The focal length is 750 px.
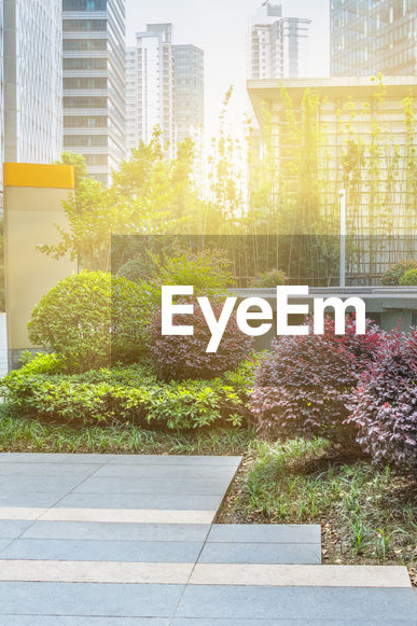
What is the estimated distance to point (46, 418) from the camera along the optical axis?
8159 millimetres

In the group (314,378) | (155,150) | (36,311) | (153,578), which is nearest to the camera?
(153,578)

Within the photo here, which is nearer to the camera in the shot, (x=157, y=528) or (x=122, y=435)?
(x=157, y=528)

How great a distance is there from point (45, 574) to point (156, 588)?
0.67m

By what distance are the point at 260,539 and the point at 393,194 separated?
20.7 metres

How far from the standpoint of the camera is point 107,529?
196 inches

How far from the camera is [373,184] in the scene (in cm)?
2311

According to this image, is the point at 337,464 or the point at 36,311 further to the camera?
the point at 36,311

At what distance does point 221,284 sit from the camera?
8.99 m

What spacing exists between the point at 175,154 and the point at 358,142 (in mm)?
6902

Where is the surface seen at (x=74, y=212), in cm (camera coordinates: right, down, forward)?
(-194, -146, 1101)

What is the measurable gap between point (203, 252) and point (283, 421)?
4.60 meters

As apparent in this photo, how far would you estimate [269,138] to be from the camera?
27921mm

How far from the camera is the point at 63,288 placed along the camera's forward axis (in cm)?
931

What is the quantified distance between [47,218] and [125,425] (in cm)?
401

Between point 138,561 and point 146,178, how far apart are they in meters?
11.5

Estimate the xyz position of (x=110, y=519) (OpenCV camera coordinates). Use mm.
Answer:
(-667, 1419, 5175)

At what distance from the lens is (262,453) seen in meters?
6.61

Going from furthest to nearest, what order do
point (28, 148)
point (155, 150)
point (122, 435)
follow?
1. point (28, 148)
2. point (155, 150)
3. point (122, 435)

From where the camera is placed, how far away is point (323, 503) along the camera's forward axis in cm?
525

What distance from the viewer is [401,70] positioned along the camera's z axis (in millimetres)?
69209

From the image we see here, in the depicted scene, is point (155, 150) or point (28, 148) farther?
point (28, 148)

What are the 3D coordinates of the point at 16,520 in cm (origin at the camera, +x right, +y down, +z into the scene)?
(-131, 143, 521)
